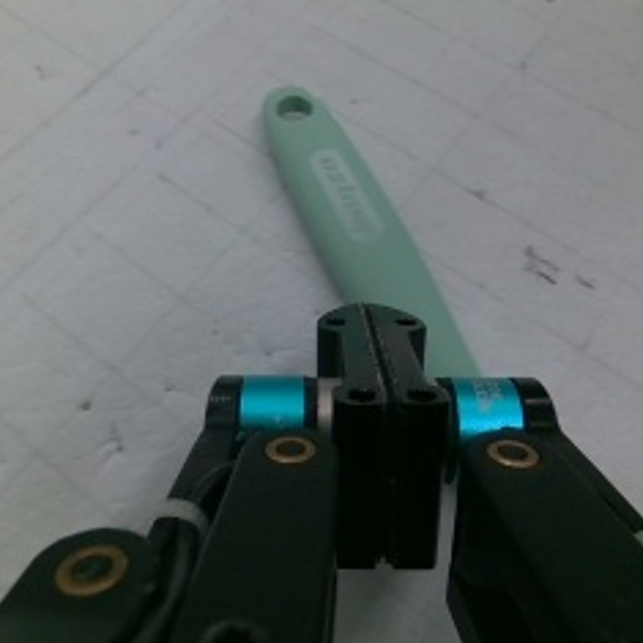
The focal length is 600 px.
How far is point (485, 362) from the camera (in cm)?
11.7
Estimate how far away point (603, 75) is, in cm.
14.8
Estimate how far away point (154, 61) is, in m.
0.148
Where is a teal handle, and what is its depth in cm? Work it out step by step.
Location: (368, 253)
Endpoints: (323, 262), (397, 221)
Apparent size = sqrt((397 - 323)**2 + (262 - 221)**2) = 85 px
Actual size ~ 1.8 cm
Depth = focal length * actual size / apparent size = 600 * 1.8 / 85 = 12.7 cm
